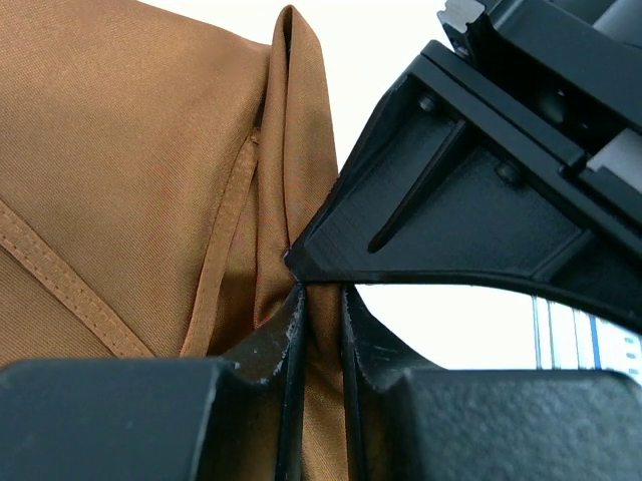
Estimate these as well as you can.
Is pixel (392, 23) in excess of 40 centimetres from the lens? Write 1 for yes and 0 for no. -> 0
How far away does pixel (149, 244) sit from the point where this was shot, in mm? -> 138 millimetres.
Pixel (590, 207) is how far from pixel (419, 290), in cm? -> 12 centimetres.
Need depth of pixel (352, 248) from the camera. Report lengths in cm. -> 13 centimetres.
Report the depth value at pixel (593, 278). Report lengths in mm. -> 84 millimetres.
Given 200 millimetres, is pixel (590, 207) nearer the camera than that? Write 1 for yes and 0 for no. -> 1
